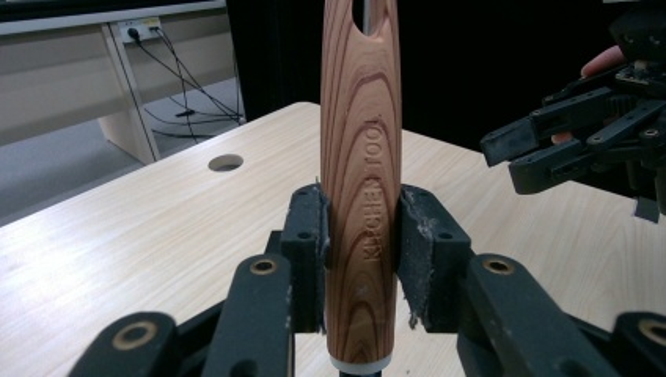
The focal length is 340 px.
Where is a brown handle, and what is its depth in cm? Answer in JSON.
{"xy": [362, 106], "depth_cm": 8.0}
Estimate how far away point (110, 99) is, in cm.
138.4
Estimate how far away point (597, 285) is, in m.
0.30
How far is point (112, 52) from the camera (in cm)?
129.9
